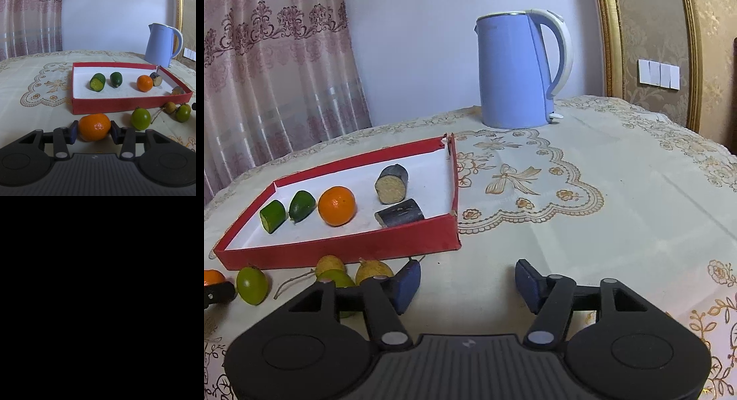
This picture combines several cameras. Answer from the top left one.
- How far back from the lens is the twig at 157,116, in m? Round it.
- about 0.19 m
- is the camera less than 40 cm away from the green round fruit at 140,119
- yes
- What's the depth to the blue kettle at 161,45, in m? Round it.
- about 0.46 m
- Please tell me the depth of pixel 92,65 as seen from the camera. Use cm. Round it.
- about 33 cm
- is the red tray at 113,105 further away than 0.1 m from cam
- yes
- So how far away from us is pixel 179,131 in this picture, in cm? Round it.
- about 16 cm
